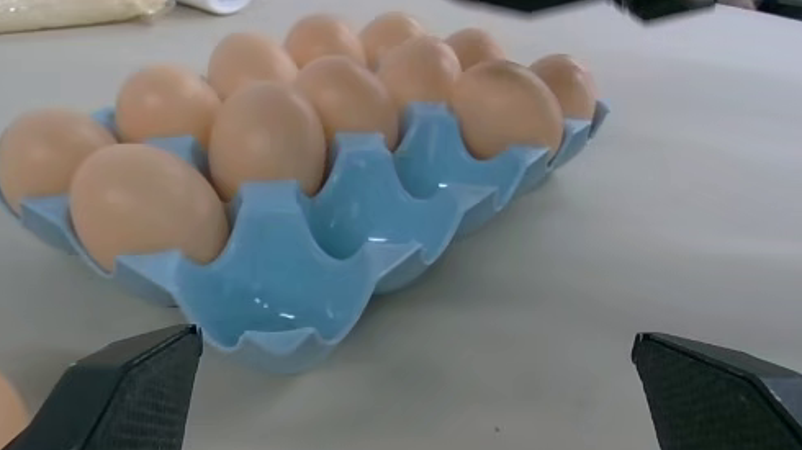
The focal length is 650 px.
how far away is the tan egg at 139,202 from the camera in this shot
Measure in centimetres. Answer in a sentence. The tan egg at 139,202 is at a depth of 17.1 centimetres.
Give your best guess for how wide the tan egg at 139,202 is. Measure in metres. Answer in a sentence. In reality, the tan egg at 139,202 is 0.039 metres wide.
